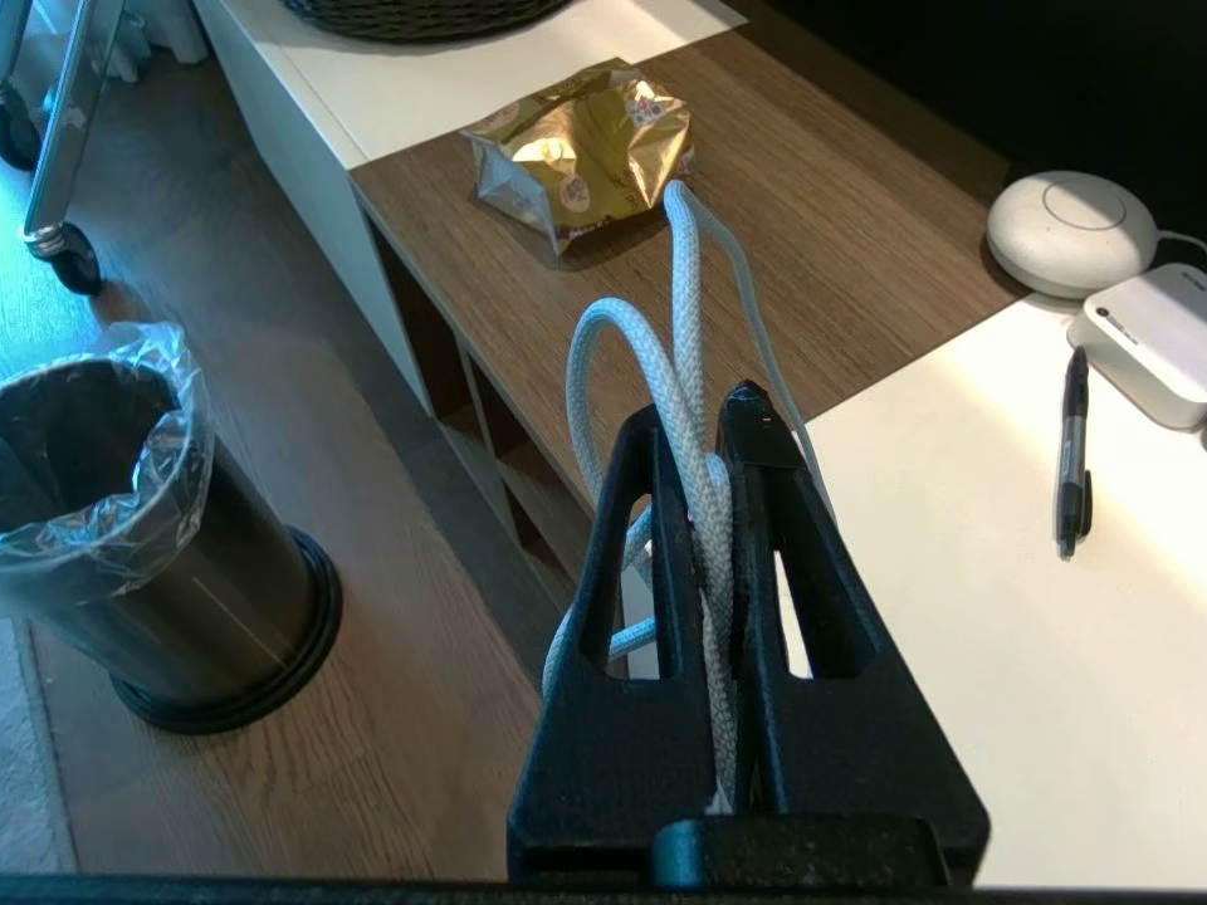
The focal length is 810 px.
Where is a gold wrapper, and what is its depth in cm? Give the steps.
Position in the image: (580, 148)
Edges: (486, 202), (685, 105)
Apparent size = √((685 − 486)² + (202 − 105)²) = 221 px
Real size ≈ 15.1 cm
Depth = focal length × real size / apparent size = 810 × 15.1 / 221 = 55.3 cm
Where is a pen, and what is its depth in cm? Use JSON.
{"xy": [1071, 517], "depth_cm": 41.4}
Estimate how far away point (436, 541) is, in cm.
89.0
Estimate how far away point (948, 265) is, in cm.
53.4
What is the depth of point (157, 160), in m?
1.32
